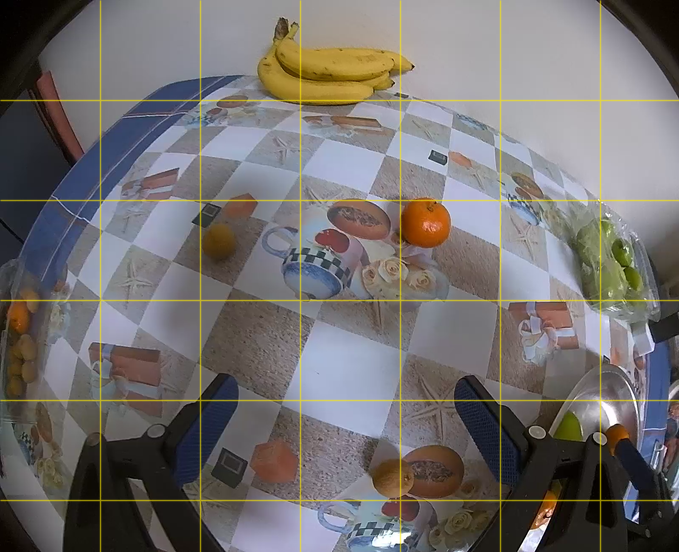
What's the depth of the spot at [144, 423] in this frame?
Its depth is about 0.135 m.
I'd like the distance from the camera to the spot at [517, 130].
The camera is 0.284 m from the spot at [517, 130].
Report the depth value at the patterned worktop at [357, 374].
Estimated at 0.165 m.
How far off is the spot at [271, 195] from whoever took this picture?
It's about 0.212 m away.
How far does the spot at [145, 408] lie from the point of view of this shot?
Roughly 0.140 m from the viewpoint.
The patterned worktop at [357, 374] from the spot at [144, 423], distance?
That's roughly 0.166 m.
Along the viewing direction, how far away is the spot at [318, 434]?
The camera is 0.149 m from the spot at [318, 434].
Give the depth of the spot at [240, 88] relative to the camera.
The spot at [240, 88] sits about 0.302 m away.
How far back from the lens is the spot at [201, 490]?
Somewhere near 0.124 m.
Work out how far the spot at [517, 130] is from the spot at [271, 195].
About 0.394 m apart.
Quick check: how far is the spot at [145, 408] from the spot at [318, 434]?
Straight line: 0.132 m.
